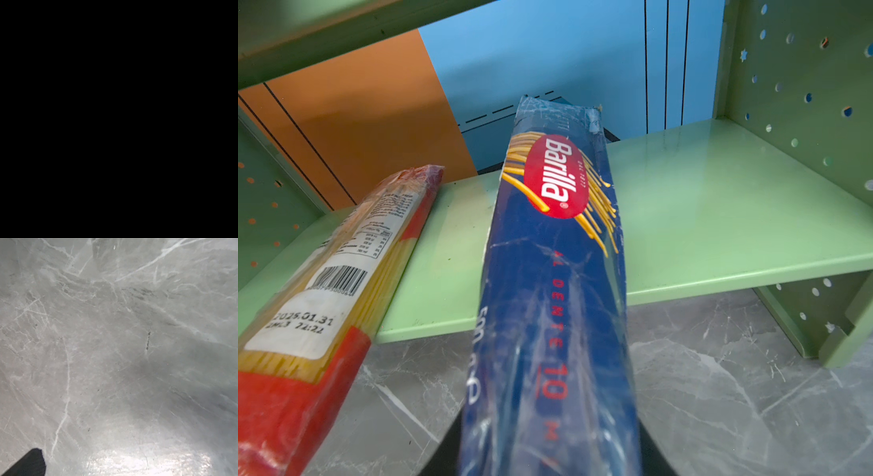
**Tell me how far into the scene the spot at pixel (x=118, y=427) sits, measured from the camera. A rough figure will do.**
6 inches

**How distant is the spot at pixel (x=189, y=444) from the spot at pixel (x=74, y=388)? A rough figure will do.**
4 inches

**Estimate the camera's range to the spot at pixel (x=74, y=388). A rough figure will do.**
7 inches

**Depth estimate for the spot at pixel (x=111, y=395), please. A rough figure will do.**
6 inches

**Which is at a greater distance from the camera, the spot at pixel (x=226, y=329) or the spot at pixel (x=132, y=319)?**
the spot at pixel (x=132, y=319)

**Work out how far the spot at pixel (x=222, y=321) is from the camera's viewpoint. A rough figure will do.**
5 inches

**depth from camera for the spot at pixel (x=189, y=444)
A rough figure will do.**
5 inches

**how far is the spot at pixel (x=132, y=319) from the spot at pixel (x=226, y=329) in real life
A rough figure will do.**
3 inches

